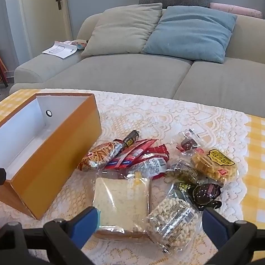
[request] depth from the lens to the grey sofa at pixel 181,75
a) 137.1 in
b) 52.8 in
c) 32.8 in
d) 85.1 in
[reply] c
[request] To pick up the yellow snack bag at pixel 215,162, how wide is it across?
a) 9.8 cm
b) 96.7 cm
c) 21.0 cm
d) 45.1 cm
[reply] a
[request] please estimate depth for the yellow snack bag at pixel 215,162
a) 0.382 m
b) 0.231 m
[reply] a
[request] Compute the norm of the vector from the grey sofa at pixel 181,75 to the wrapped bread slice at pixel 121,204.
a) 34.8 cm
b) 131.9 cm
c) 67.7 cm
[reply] c
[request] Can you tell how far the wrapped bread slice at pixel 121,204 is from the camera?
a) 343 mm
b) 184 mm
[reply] a
